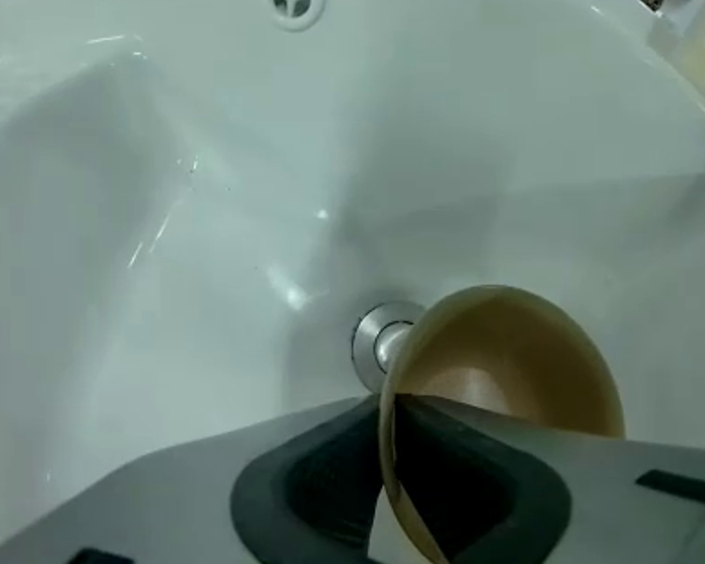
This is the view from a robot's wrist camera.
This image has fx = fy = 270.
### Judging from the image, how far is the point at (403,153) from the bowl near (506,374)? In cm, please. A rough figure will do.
about 12 cm

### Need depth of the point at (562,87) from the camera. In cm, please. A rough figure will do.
about 8 cm

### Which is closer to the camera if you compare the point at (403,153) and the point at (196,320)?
the point at (403,153)

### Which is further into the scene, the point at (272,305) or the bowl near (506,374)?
the point at (272,305)

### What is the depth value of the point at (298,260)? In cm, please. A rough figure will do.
about 15 cm

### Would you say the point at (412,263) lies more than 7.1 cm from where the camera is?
yes

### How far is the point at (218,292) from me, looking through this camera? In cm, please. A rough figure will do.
about 15 cm

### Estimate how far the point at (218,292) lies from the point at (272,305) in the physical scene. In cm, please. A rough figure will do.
about 3 cm

